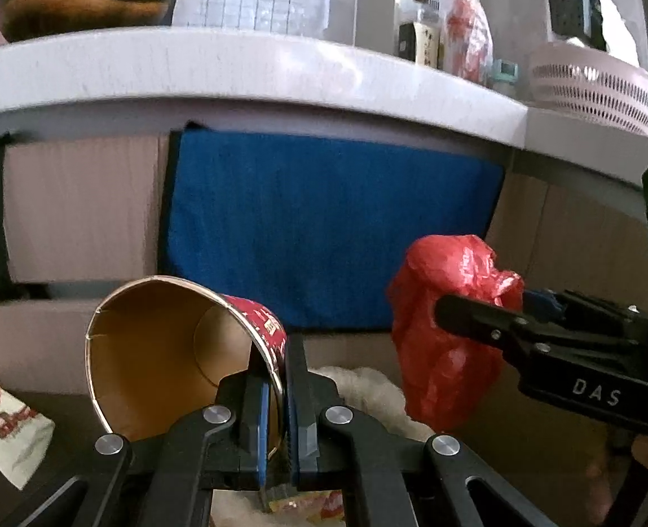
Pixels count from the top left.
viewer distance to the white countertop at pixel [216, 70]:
21.0 cm
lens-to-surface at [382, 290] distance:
37.1 cm
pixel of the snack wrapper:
[3, 426]
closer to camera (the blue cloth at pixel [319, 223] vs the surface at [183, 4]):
the blue cloth at pixel [319, 223]
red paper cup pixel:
[172, 353]
